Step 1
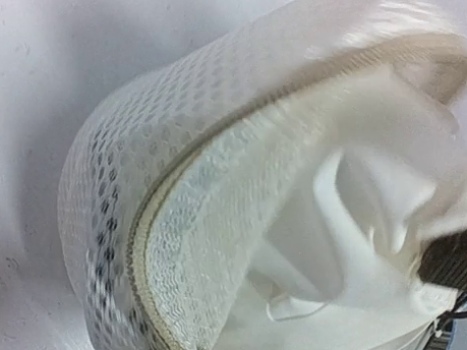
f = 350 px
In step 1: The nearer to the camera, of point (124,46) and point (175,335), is point (175,335).
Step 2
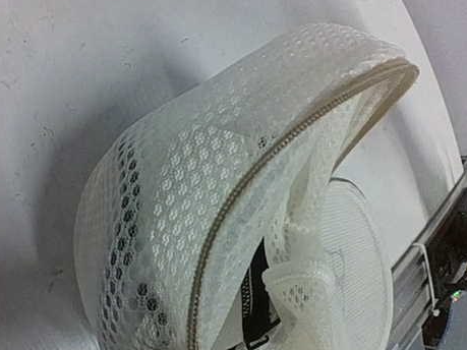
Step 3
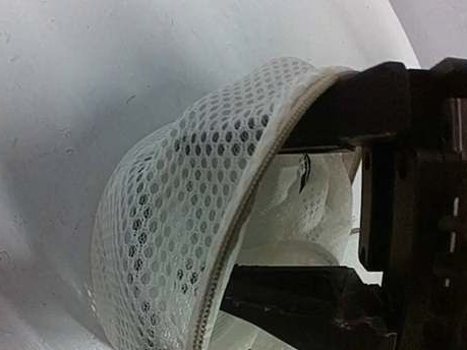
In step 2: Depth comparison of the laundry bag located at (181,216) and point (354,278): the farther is point (354,278).
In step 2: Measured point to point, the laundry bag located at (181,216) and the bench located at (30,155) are 5.0 inches apart.
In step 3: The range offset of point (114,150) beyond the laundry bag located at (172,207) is 3.3 inches.
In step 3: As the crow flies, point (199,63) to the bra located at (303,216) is 4.7 inches.
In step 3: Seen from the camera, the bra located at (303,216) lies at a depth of 7.6 inches.
